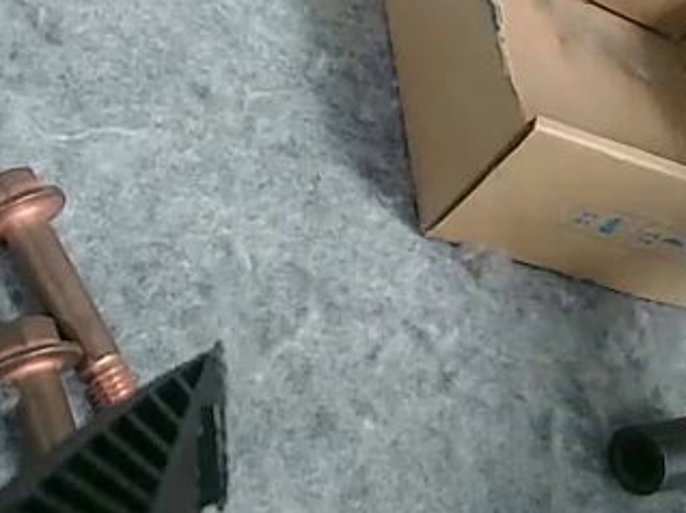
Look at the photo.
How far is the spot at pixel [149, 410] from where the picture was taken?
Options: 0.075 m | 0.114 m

0.114 m

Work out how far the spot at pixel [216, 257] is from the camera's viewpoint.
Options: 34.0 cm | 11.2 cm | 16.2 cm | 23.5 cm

23.5 cm

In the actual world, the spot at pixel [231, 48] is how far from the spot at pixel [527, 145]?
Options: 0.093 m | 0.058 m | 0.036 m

0.093 m

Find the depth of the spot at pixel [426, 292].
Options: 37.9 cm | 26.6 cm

26.6 cm

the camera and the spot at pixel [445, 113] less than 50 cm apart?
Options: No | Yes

Yes

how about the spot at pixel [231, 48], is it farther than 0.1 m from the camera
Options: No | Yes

Yes

